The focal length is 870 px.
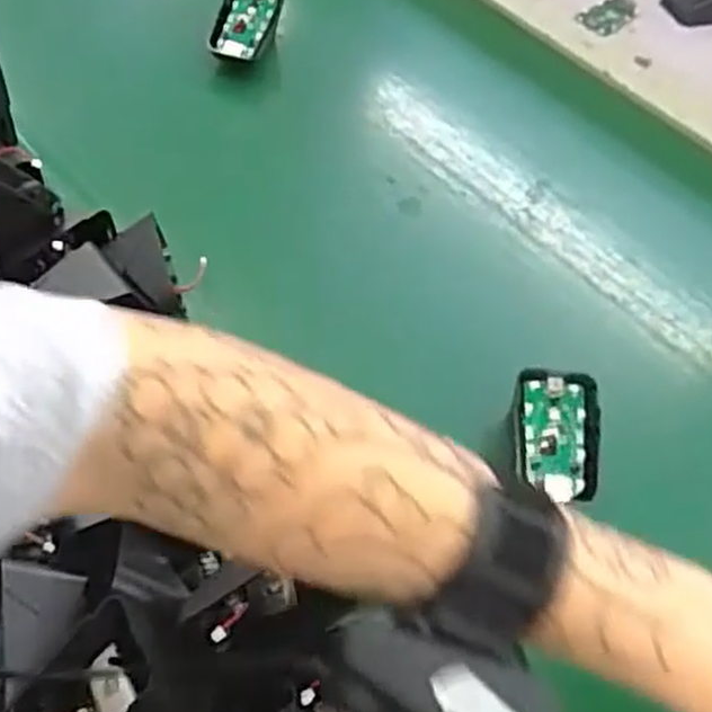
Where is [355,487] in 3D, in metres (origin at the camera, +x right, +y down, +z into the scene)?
(-0.001, 0.040, 0.272)

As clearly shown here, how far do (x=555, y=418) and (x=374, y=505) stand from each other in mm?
226

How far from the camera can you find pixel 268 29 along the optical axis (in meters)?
0.649

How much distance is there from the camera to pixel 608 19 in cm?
74.7

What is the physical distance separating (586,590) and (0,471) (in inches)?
7.24

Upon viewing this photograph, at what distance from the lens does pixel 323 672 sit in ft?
0.921

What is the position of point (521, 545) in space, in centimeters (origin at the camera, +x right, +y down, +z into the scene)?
(5.1, 5.9, 28.6)

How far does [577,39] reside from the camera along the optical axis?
73.1 cm

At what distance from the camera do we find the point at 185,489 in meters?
0.265

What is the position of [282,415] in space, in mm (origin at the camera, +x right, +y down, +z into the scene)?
(-24, 18, 271)

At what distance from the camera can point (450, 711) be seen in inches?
10.58

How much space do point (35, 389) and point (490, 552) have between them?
147 millimetres

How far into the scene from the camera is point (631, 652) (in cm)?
29.5

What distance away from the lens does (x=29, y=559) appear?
15.34 inches

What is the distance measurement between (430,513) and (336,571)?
0.036 m

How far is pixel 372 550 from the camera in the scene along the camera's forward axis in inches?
10.98

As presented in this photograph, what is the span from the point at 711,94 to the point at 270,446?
58.8 cm
